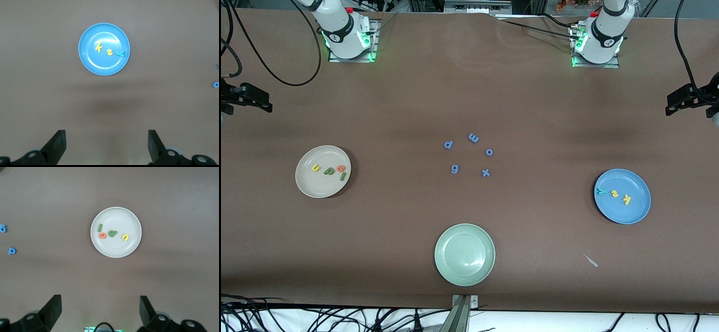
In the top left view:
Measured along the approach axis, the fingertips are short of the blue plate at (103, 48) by 16 in.
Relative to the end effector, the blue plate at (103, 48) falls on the left.
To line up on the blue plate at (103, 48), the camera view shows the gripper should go up.
